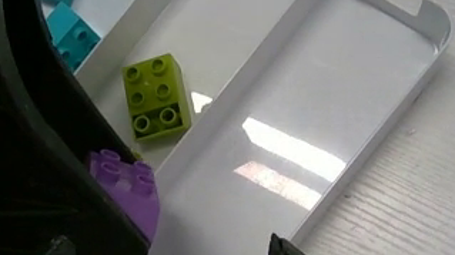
open gripper how much for the lime lego? Measure in centimetres. Answer: 3.5
How far does the camera sit from the lime lego? Measure in centimetres. Answer: 32.5
So how far away from us is the tray in this picture? Measure in centimetres. Answer: 30.7
Now find how far the lime lego at pixel (x=154, y=96) is from the tray at pixel (x=408, y=81). Measure in centimetres. Answer: 14.2
